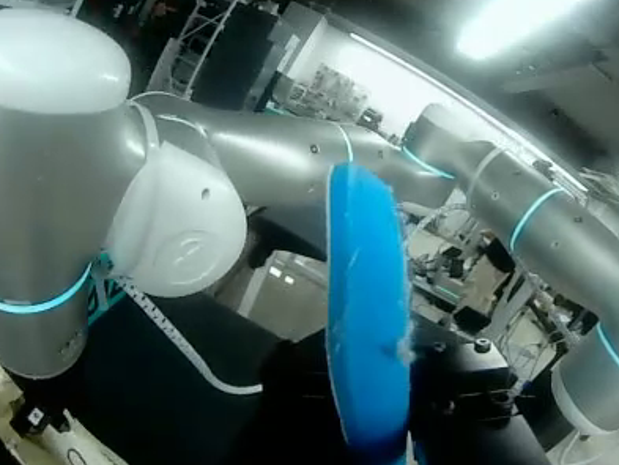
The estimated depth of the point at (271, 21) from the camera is 1.48 metres.
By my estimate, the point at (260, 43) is 1.51 metres from the camera.
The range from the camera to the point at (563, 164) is 3.16 metres.
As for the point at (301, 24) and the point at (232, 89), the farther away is the point at (301, 24).
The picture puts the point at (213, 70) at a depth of 1.60 metres.
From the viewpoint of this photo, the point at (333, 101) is 3.67 metres away.
